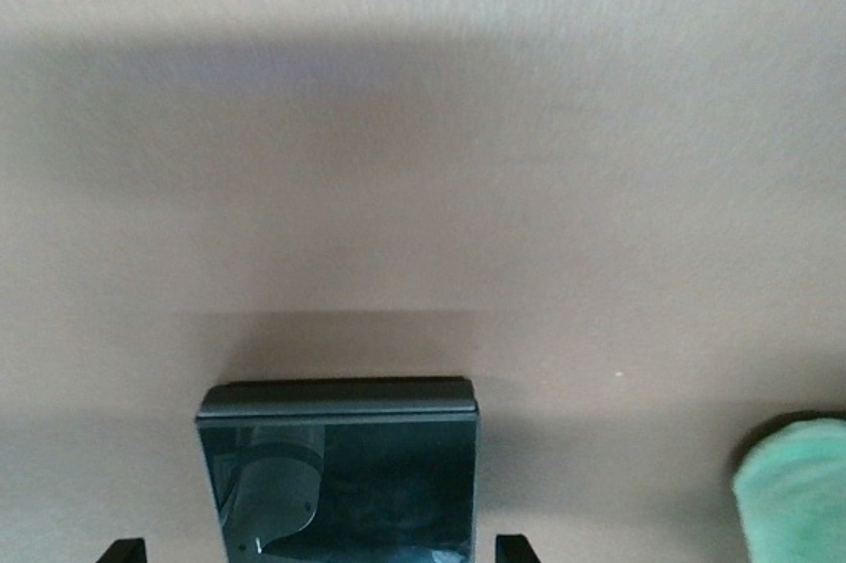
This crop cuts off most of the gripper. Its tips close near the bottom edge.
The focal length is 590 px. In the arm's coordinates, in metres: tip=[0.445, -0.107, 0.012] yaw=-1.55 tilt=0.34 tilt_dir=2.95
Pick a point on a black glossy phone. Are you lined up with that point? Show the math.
Black glossy phone: at (342, 498)
Spot straight below the gripper: (322, 546)
Error right in the picture ≈ 0.006 m
Error up in the picture ≈ 0.019 m
Picture right, in the arm's axes = (cos(yaw), sin(yaw)) = (cos(-1.55), sin(-1.55)) = (0.021, -1.000)
Picture up, in the arm's axes = (-sin(yaw), cos(yaw)) = (1.000, 0.021)
Move = error right × picture right + error up × picture up = 0.006 × (0.021, -1.000) + 0.019 × (1.000, 0.021) = (0.019, -0.006) m
New position = tip + move = (0.445, -0.107) + (0.019, -0.006) = (0.464, -0.113) m
Length of the move = √(0.019² + (-0.006)²) = 0.01992 m
Lined up (within 0.02 m)? 0.01992 < 0.02, so yes
